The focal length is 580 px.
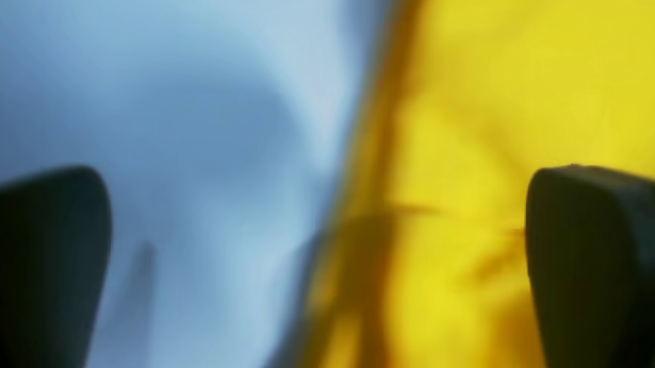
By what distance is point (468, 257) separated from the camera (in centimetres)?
17.3

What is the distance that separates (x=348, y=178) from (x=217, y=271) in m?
0.048

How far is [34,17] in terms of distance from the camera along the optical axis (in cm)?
17.1

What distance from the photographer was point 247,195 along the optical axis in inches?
6.76

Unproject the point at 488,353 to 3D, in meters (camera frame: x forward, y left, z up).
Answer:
(0.168, -0.047, -0.050)

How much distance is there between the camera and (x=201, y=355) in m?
0.163

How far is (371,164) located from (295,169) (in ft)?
0.075

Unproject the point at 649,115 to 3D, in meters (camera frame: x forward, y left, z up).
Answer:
(0.193, -0.107, 0.023)

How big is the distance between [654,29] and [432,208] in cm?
9.9

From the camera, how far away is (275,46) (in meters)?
0.181

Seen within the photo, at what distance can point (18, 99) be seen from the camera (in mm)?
166

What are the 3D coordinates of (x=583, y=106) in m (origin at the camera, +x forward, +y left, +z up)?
(0.189, -0.083, 0.025)

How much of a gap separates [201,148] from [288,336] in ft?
0.200

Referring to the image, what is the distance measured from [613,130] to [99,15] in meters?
0.166

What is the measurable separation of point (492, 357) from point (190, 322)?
3.49 inches

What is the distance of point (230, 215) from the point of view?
0.170 meters

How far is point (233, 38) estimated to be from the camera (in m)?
0.179

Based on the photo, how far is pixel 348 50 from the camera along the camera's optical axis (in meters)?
0.183
